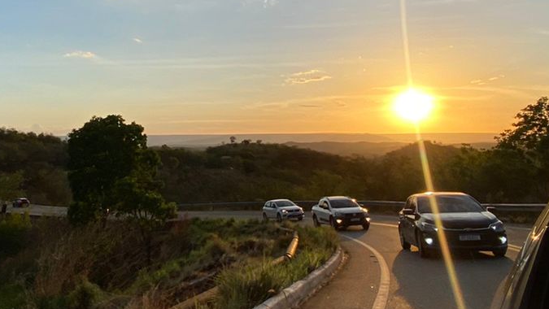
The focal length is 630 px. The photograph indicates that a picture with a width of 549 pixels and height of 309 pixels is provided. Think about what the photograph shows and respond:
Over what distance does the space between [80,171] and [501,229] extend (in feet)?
67.8

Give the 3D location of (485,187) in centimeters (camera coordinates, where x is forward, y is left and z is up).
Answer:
(4149, -1273, -193)

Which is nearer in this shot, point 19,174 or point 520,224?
point 520,224

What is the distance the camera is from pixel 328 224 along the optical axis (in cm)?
3126

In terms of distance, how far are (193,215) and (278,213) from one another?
405 inches

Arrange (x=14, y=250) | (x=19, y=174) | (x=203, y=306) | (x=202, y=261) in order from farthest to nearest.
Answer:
1. (x=19, y=174)
2. (x=14, y=250)
3. (x=202, y=261)
4. (x=203, y=306)

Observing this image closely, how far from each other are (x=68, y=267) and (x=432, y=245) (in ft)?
28.1

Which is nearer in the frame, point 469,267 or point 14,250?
point 469,267

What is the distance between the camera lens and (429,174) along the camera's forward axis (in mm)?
52998

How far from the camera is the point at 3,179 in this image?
5884 cm

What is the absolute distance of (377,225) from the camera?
32.2 metres

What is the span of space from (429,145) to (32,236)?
4390 cm

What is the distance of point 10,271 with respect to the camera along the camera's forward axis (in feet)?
108

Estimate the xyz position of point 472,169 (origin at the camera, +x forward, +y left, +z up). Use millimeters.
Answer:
(44015, -12770, -884)

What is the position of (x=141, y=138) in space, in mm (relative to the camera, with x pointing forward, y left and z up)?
(31158, 6764, 800)

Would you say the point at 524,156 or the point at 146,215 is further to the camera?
the point at 524,156

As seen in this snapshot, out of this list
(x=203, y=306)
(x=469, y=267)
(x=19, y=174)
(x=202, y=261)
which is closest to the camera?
(x=203, y=306)

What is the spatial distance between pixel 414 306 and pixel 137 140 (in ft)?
76.3

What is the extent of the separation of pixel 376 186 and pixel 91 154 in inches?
1604

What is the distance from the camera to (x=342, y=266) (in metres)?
15.2

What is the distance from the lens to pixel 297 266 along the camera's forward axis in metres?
12.2

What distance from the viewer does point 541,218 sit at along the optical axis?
2.43m

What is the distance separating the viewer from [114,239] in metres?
25.6
